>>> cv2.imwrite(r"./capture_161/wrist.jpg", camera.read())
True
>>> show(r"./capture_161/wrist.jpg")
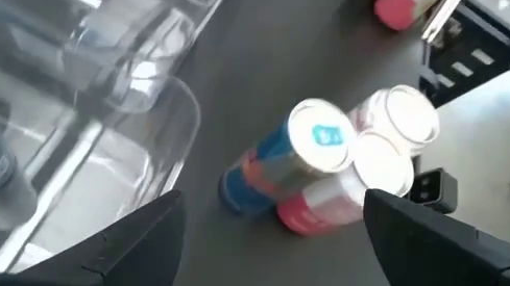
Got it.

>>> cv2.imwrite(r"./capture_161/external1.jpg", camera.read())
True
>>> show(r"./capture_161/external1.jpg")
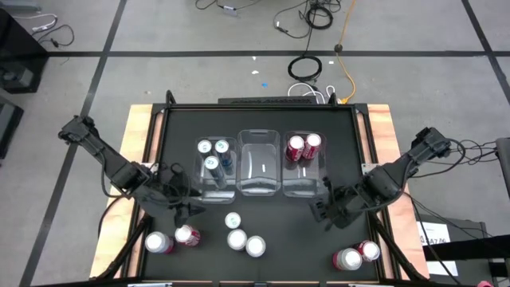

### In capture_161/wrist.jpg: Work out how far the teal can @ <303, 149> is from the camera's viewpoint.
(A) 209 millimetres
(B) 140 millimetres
A

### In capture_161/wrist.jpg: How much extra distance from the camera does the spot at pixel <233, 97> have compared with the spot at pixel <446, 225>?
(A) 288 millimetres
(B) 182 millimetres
A

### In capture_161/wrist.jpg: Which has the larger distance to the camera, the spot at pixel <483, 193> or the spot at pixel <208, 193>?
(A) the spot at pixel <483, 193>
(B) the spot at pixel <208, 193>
A

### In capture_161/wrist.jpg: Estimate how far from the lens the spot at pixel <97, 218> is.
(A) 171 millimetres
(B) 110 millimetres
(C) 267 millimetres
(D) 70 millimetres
C

